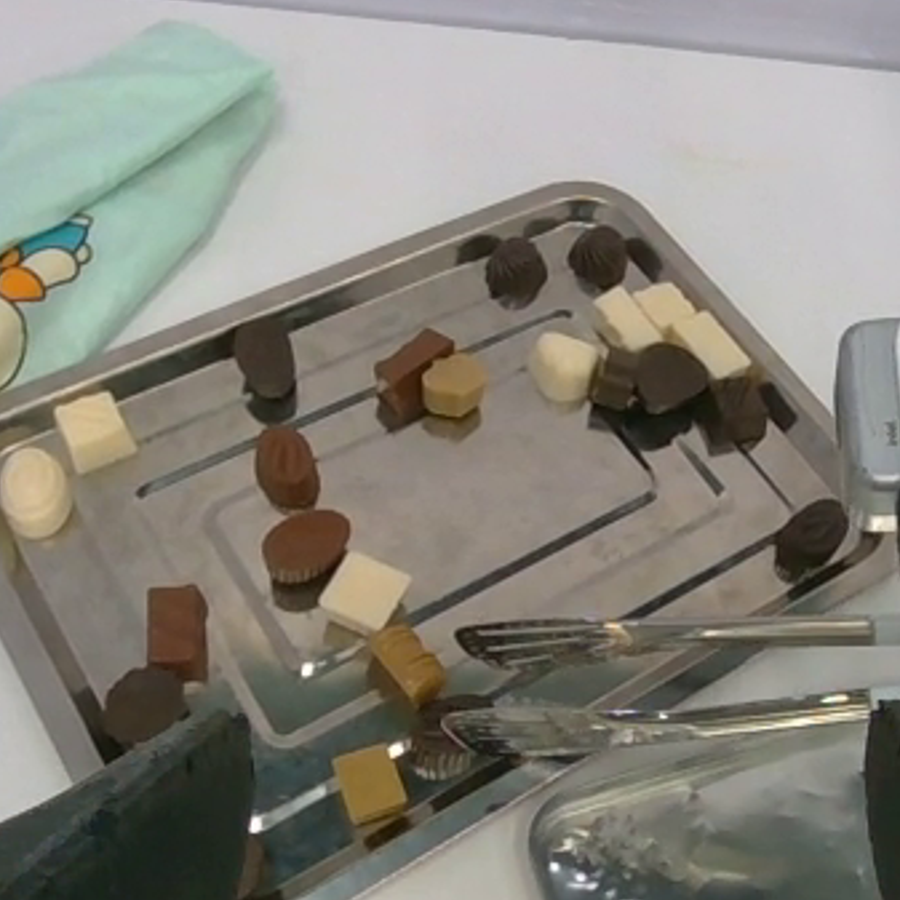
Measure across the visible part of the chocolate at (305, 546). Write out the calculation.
Actual size ≈ 3.6 cm
Edges: (265, 567), (349, 525)
Size in pixels = √((349 − 265)² + (567 − 525)²) = 94 px
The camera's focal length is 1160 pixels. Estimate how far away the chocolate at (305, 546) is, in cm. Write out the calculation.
Distance from the camera = focal length × actual size / size in pixels = 1160 × 3.6 / 94 = 44.4 cm
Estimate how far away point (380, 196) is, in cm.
56.9
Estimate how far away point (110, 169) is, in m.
0.503
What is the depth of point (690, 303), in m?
0.537
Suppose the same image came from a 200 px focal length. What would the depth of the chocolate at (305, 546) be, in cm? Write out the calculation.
Distance from the camera = focal length × actual size / size in pixels = 200 × 3.6 / 94 = 7.7 cm
